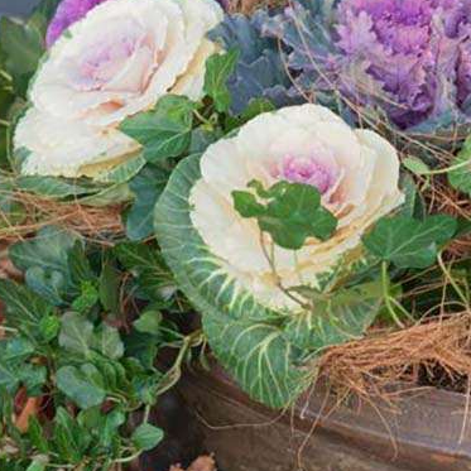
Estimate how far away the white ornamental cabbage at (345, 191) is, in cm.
251.3
